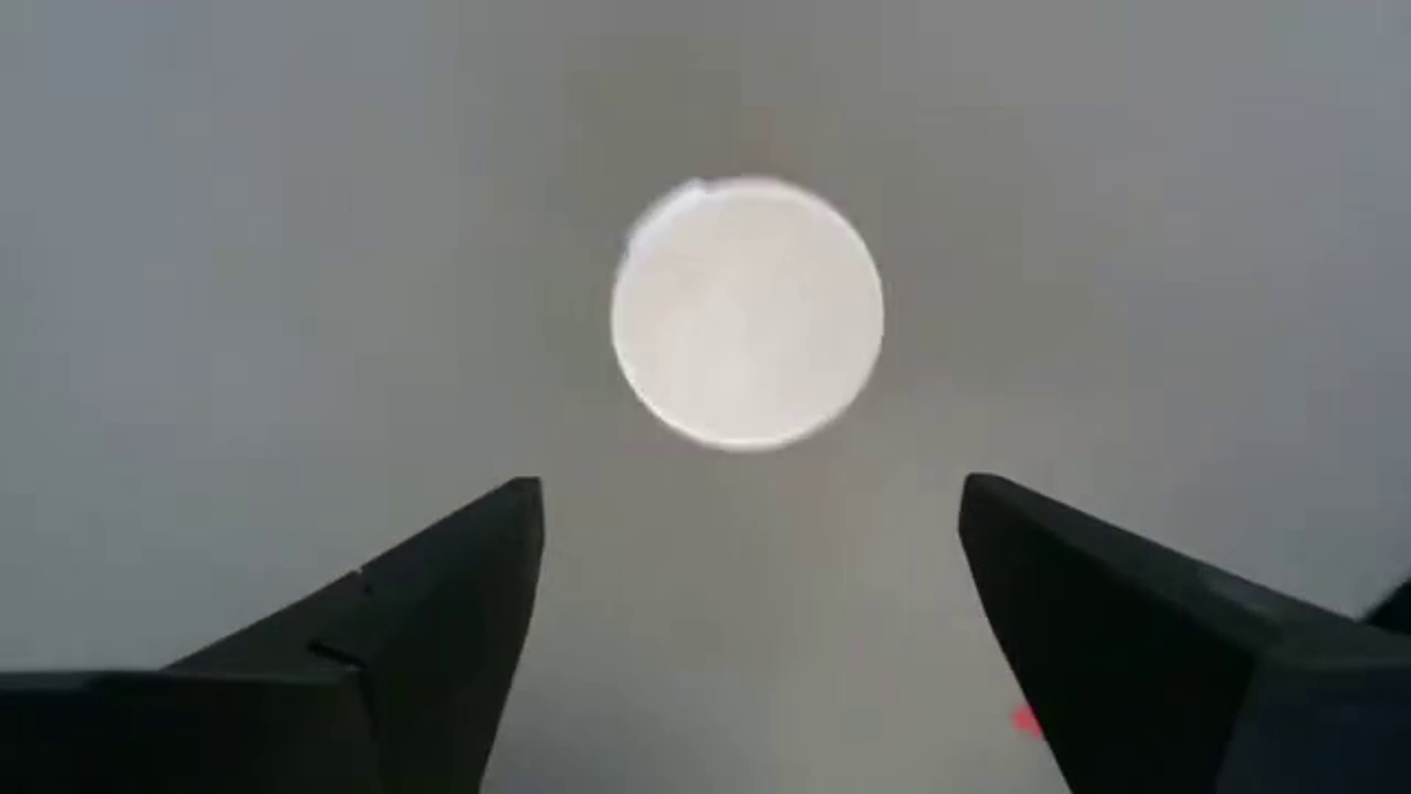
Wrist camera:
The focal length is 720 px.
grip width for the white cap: 40 mm
